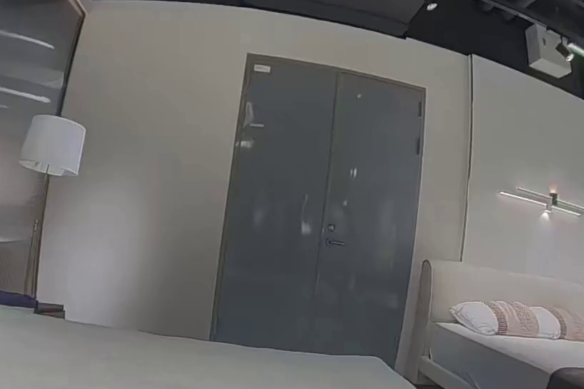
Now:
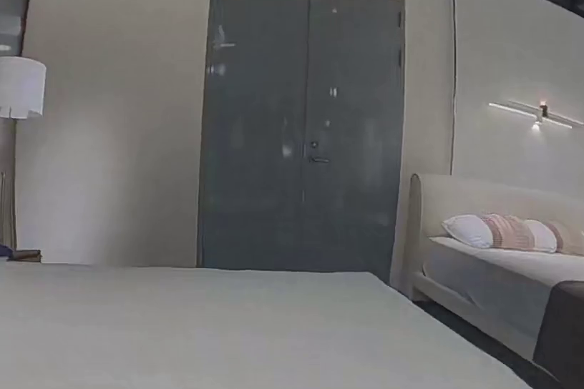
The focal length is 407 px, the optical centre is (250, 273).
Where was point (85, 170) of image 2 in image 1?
[111, 231]
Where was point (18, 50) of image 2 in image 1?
[58, 105]
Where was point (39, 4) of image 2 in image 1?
[82, 63]
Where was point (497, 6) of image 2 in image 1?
[512, 98]
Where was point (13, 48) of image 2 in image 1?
[54, 103]
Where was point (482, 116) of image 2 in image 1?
[493, 205]
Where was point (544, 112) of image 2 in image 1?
[553, 200]
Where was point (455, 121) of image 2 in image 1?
[467, 209]
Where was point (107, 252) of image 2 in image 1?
[126, 317]
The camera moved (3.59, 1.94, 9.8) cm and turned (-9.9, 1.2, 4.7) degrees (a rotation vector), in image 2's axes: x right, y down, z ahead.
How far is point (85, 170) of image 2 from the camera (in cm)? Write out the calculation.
Match in image 1: (111, 231)
Lens distortion: too large to triangulate
Depth ≈ 263.1 cm
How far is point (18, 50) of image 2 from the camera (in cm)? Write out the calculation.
Match in image 1: (58, 105)
Lens distortion: too large to triangulate
Depth ≈ 236.3 cm
